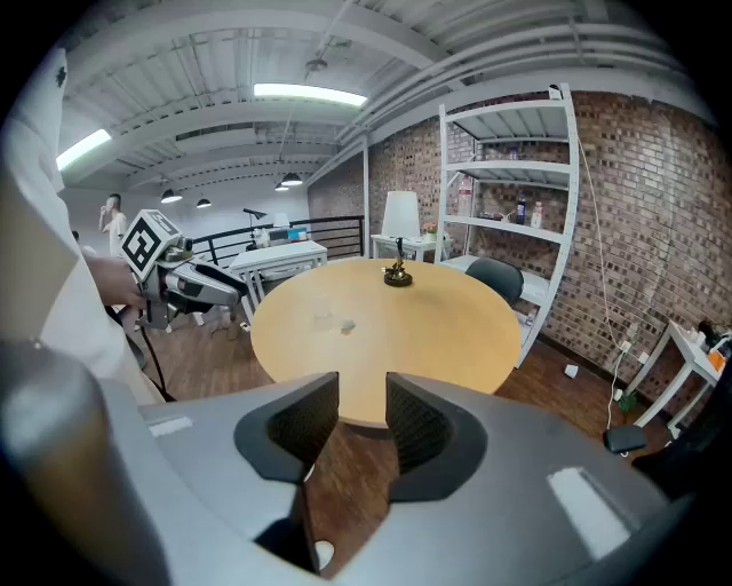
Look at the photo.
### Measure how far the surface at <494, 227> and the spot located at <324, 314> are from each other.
Roughly 1.28 metres

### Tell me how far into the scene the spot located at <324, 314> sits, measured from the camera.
Roughly 0.54 metres

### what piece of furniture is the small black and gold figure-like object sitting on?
the round wooden table

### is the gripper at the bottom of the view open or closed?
It's open, with a gap between the two black fingertips.

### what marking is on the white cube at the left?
black and white square fiducial marker

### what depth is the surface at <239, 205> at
Roughly 4.64 metres

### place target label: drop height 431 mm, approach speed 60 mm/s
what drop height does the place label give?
The drop height is 431 mm.

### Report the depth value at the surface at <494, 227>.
Roughly 1.03 metres

